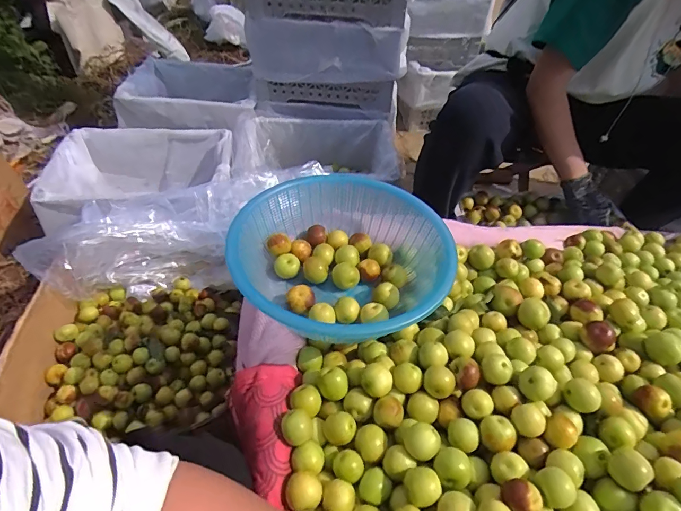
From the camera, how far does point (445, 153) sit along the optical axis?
81.6 cm

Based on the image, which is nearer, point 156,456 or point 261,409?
point 156,456

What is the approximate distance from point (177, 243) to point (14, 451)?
721 mm

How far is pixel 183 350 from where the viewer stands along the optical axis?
825 mm

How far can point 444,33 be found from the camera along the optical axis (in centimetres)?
140.1

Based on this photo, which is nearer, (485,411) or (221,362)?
(485,411)

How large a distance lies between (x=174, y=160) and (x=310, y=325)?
958mm

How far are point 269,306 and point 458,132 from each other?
557 millimetres

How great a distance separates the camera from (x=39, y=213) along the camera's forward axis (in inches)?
37.67

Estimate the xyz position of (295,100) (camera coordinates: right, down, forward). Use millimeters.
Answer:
(-137, -473, 1223)

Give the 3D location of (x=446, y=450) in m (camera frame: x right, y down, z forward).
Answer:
(0.101, 0.186, 0.383)

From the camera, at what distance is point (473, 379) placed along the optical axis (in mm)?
440

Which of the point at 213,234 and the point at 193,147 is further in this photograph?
the point at 193,147

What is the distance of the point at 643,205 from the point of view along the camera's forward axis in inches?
39.63

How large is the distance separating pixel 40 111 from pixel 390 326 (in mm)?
2084

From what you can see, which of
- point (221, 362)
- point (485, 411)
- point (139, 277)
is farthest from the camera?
point (139, 277)

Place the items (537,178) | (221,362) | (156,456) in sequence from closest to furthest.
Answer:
(156,456) → (221,362) → (537,178)

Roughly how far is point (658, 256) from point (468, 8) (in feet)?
3.500

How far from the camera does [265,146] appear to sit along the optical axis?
1094mm

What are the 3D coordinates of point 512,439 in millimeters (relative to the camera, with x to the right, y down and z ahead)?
(170, 183, 396)

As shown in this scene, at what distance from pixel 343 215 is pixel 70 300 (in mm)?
612

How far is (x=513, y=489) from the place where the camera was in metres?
0.349

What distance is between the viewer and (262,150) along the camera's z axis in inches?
42.69
